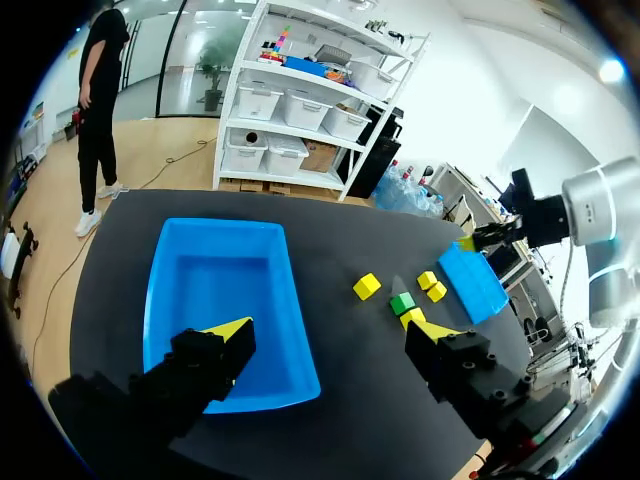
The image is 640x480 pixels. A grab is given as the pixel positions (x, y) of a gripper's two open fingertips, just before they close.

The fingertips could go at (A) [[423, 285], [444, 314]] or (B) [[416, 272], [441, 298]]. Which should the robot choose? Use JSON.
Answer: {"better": "B", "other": "finger_hits_object"}

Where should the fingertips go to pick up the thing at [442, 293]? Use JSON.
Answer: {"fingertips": [[418, 273], [439, 302]]}

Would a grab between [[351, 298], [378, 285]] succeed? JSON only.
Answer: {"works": true}

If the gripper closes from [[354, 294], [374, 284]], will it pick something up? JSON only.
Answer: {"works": true}

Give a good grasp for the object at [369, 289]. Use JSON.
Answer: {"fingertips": [[351, 274], [376, 304]]}

